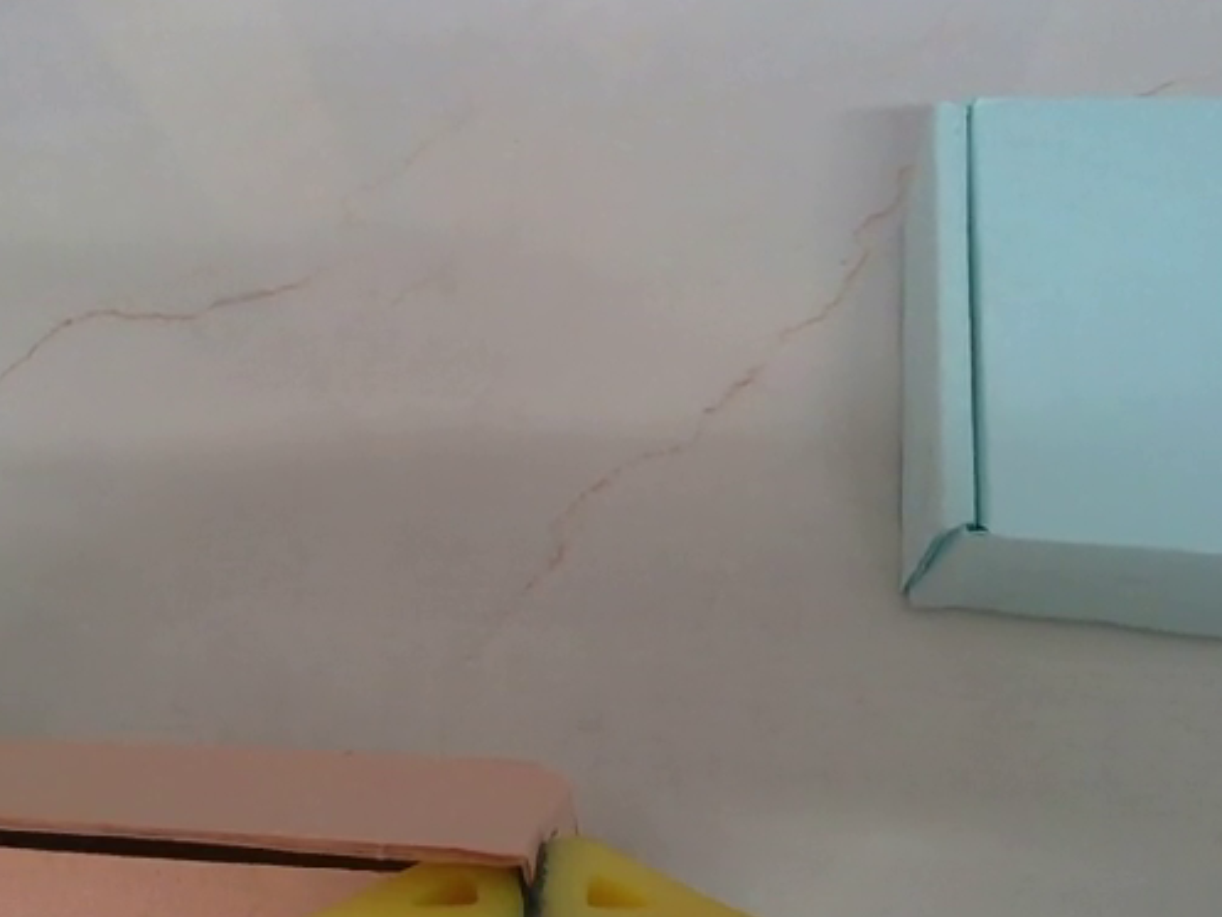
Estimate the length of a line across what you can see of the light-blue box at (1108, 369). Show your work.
True size ~ 10.8 cm
Edge pixels: (1108, 102), (1108, 620)
Apparent size = 620 - 102 = 518 px
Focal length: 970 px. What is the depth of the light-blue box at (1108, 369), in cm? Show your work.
Depth = focal length * true size / apparent size = 970 * 10.8 / 518 = 20.2 cm
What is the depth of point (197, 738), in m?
0.23
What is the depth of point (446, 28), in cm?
28.7
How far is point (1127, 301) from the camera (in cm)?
18.5
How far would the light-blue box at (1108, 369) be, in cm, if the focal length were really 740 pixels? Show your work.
Depth = focal length * true size / apparent size = 740 * 10.8 / 518 = 15.4 cm
